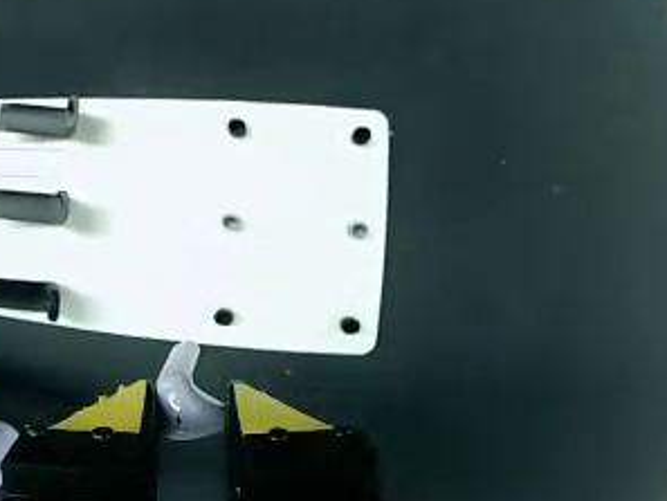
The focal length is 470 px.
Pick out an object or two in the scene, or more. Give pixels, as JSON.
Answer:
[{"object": "earbud", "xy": [178, 387]}]

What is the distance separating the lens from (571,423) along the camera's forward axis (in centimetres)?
34.5

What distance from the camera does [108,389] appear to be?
29.2cm

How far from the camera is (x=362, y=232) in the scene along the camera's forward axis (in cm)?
30.5

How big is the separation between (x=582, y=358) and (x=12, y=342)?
1.441ft

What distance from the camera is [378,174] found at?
1.009 feet

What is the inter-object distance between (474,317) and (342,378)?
10.2 centimetres

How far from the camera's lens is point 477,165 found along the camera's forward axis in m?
0.33

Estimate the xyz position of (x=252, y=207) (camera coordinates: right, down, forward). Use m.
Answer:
(-0.051, -0.027, 0.296)

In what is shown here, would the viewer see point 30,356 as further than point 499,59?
No

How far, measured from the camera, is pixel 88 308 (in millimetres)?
281

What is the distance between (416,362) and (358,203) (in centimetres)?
11.7

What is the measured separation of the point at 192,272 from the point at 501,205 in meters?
0.22

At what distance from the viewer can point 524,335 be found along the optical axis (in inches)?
13.16

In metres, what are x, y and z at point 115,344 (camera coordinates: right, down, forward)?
(-0.144, 0.067, 0.292)

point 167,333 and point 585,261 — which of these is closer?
point 167,333

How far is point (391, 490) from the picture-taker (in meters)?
0.32
